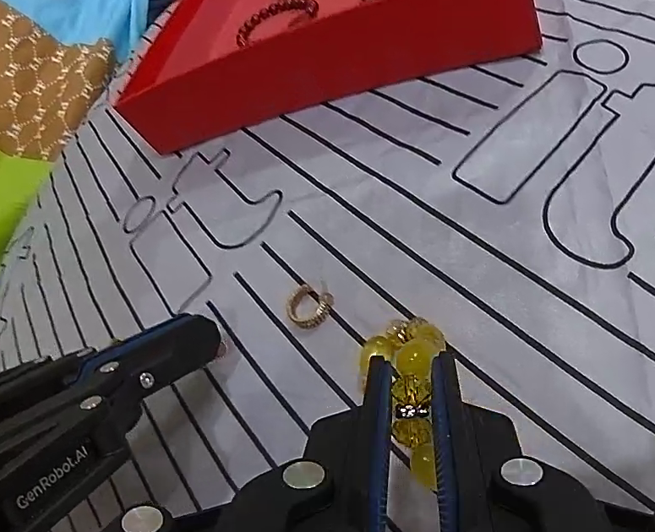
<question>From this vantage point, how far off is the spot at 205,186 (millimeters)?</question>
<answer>286mm</answer>
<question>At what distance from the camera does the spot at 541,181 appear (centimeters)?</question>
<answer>18.6cm</answer>
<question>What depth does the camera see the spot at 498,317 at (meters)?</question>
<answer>0.168m</answer>
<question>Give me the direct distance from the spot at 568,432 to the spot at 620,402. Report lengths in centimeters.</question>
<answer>1.8cm</answer>
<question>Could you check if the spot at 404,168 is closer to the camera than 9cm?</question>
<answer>nope</answer>
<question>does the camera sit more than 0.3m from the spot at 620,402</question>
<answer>nope</answer>
